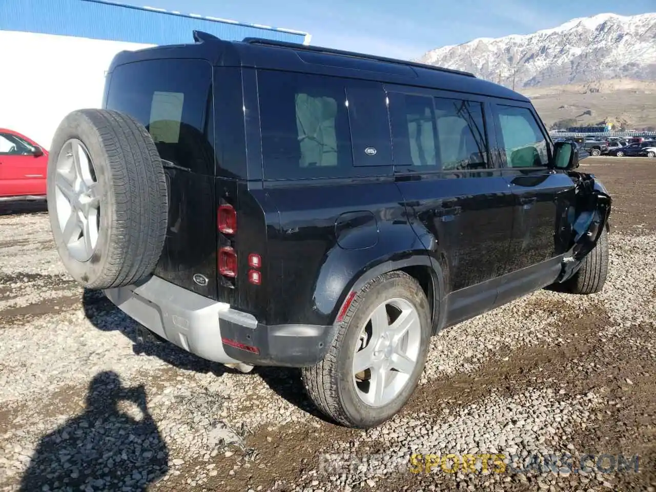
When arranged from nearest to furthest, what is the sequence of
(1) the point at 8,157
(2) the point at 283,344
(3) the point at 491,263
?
(2) the point at 283,344 → (3) the point at 491,263 → (1) the point at 8,157

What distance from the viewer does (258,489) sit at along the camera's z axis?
2408 millimetres

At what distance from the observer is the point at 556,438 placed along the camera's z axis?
9.31 feet

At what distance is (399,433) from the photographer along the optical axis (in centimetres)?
289

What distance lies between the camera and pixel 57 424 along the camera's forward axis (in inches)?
111

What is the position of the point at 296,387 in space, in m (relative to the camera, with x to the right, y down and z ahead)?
(-0.21, 0.95, 3.34)

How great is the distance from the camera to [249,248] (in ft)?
7.63

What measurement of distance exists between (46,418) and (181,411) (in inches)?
30.0

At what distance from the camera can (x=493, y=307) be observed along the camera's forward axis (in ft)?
12.5

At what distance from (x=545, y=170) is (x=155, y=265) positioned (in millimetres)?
3289

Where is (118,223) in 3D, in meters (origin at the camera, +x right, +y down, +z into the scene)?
(-1.02, -0.11, 2.41)

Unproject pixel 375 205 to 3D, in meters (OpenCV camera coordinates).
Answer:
(0.26, -0.22, 2.69)

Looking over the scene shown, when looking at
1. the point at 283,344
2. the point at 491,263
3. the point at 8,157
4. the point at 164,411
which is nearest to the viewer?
the point at 283,344

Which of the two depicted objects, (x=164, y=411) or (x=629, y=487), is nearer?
(x=629, y=487)

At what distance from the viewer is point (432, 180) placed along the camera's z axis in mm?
3145

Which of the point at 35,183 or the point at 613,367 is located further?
the point at 35,183

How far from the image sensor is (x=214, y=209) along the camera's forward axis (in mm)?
2420

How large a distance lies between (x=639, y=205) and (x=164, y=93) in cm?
1275

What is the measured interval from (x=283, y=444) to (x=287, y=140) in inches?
65.0

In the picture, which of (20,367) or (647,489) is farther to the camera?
(20,367)

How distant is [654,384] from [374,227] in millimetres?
2428

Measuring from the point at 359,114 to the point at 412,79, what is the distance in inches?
23.2

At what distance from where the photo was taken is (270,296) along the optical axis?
92.7 inches
